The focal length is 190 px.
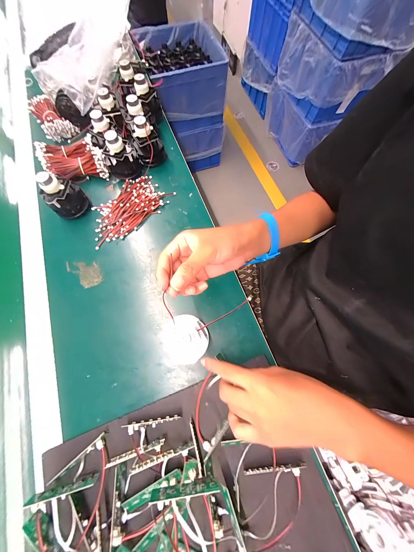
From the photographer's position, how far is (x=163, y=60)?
1.025 meters

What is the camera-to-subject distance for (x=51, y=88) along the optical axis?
442 millimetres

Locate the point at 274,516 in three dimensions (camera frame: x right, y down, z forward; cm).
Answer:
(8.4, 30.1, 23.5)

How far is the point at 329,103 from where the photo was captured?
100.5cm

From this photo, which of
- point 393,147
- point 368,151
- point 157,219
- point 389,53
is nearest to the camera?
point 393,147

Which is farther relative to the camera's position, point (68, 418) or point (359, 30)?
point (359, 30)

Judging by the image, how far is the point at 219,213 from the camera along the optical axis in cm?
152.7

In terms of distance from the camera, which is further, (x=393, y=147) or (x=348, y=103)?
(x=348, y=103)

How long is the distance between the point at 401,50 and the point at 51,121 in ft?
4.869

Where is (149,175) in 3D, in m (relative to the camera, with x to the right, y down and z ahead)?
(-0.134, -0.233, 0.434)

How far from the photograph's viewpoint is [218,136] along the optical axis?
1206mm

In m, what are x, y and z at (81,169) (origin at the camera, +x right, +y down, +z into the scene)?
(-0.275, -0.233, 0.411)

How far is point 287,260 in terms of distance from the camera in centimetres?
39.0

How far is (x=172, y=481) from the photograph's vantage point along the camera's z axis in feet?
0.804

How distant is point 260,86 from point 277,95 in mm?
193

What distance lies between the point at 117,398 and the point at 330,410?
291 mm

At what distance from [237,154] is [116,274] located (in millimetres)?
1496

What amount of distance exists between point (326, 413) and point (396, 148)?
278 mm

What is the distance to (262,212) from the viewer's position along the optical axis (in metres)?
1.567

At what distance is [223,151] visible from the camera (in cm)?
141.7

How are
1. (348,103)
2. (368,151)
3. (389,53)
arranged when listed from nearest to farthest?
(368,151)
(389,53)
(348,103)

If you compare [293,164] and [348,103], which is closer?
[348,103]

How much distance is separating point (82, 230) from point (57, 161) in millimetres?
153
